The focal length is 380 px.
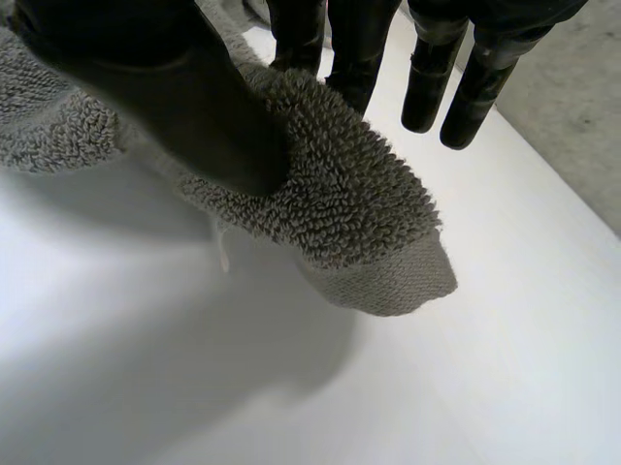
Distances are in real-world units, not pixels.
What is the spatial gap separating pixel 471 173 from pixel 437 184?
3.12 inches

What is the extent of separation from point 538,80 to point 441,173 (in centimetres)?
31.8

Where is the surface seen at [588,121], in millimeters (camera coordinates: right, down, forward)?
(426, -163, 572)

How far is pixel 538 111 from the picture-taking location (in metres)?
0.613

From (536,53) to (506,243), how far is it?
1.213ft

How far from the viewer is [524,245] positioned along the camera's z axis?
1.425ft

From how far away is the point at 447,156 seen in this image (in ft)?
1.536

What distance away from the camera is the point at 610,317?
16.03 inches

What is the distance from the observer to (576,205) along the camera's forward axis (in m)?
0.572

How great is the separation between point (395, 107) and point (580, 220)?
326 millimetres

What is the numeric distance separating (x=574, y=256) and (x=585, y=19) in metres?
0.350

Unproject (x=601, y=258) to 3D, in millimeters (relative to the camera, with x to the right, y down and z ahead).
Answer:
(392, 39, 505)

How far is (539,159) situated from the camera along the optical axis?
612 mm

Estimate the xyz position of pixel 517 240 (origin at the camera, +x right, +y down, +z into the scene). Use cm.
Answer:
(24.0, 1.3, 43.4)

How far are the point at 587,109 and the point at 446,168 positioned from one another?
0.992ft

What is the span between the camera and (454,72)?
659mm

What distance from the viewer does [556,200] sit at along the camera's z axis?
552mm

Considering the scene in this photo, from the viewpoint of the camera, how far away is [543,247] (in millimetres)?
452
